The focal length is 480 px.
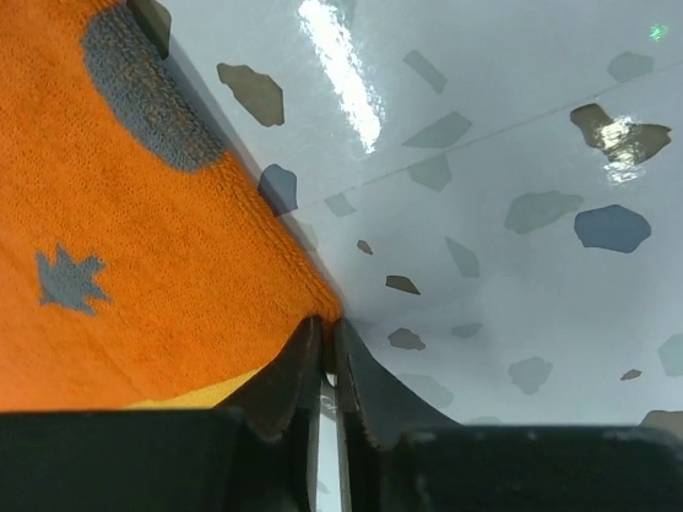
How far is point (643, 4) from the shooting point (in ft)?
0.287

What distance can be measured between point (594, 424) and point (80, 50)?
5.15 inches

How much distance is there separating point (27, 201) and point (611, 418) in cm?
16.4

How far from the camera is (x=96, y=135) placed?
0.128 metres

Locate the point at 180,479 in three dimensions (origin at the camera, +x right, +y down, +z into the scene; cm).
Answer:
(-1.1, 1.5, 3.1)

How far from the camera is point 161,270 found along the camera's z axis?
0.148 meters

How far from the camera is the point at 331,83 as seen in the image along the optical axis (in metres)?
0.110

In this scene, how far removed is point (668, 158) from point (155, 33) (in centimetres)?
11.7

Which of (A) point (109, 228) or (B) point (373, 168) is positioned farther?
(A) point (109, 228)

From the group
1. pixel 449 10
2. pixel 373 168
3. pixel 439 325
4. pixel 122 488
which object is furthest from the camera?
pixel 439 325

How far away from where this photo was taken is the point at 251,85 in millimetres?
115

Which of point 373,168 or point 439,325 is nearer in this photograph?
point 373,168

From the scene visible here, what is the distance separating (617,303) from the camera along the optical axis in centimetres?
12.0

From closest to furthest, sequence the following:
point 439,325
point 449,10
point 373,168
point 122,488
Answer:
point 122,488
point 449,10
point 373,168
point 439,325

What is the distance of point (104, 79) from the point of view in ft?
0.389

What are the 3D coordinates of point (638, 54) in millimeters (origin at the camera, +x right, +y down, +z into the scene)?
(55, -38, 91)

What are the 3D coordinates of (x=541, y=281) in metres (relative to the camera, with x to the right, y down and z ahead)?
(0.050, 0.006, 0.122)

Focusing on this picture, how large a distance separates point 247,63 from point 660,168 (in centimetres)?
9.3

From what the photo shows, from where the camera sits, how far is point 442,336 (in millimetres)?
140

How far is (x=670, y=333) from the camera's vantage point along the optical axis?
12.0cm

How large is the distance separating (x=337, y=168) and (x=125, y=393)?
132mm

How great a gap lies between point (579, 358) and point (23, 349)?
20.7cm

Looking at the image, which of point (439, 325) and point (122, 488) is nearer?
point (122, 488)
